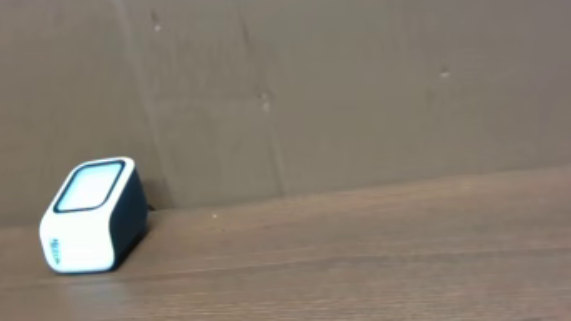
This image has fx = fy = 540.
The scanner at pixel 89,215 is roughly 12 cm across.
